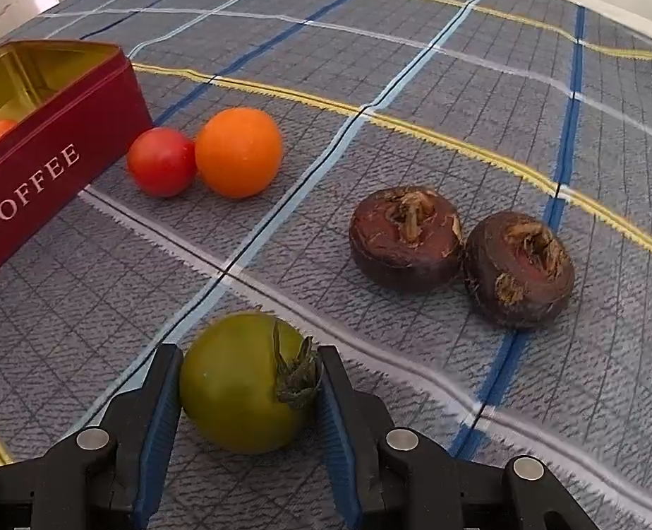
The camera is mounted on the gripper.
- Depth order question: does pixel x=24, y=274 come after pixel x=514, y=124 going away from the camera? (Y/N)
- N.
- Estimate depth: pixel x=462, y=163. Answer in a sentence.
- Its depth is about 19.0cm.
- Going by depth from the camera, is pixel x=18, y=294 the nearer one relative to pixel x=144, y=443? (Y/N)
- N.
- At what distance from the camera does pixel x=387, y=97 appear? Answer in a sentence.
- The depth is 22.7cm.
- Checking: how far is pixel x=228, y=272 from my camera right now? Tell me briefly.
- 15.9cm.
